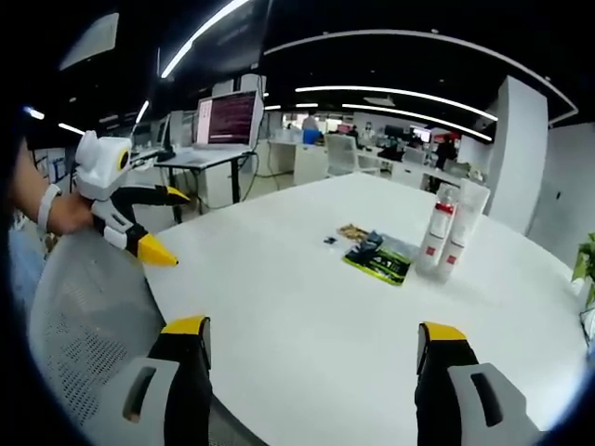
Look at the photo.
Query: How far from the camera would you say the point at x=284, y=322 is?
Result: 22.4 cm
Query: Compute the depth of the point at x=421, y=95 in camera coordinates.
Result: 329.6 cm
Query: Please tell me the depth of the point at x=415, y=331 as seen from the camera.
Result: 21.4 cm
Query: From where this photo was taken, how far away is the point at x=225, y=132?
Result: 65.5 cm
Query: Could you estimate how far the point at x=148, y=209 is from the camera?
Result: 125.7 cm
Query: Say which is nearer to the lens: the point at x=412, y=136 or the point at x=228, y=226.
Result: The point at x=228, y=226
